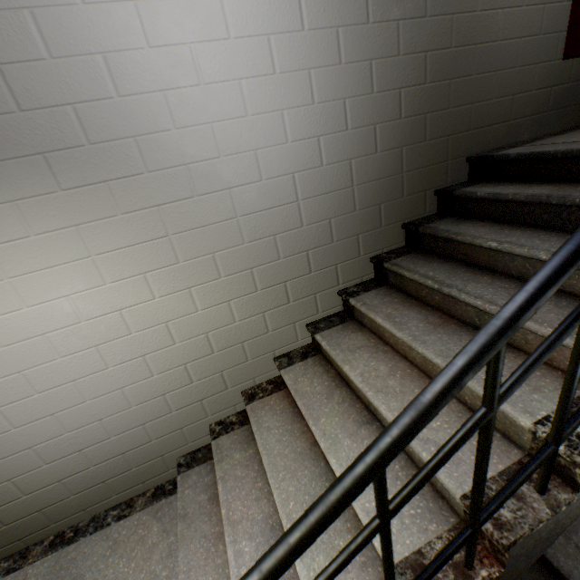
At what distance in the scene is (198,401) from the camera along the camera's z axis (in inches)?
81.7

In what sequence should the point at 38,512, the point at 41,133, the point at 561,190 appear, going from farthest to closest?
1. the point at 38,512
2. the point at 561,190
3. the point at 41,133

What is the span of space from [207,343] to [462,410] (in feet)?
4.88

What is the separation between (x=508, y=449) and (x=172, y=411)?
6.27 feet

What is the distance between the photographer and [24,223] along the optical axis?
139cm

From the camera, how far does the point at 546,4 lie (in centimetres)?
197

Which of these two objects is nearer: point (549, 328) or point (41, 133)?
point (549, 328)

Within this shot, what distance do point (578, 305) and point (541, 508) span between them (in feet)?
2.41

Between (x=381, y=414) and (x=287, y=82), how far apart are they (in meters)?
1.80

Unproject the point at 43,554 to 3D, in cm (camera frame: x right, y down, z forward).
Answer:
(-164, 175, 192)

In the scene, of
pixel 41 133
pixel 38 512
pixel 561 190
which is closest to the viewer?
pixel 41 133

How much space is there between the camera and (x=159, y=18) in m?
1.31

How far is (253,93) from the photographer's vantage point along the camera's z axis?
1.54 meters

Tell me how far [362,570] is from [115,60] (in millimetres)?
2402

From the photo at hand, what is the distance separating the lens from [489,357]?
55 centimetres

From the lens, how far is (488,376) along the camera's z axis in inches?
24.3

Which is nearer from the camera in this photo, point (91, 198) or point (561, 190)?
point (91, 198)

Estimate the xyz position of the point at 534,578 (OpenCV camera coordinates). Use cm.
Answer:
(228, 269, 271)

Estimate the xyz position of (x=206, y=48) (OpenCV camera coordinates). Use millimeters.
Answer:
(-406, -1171, 1406)

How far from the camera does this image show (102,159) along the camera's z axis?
1.41 m

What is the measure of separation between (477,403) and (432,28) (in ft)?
7.01

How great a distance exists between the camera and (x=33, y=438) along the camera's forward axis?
69.0 inches

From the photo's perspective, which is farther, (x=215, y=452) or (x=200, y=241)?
(x=215, y=452)
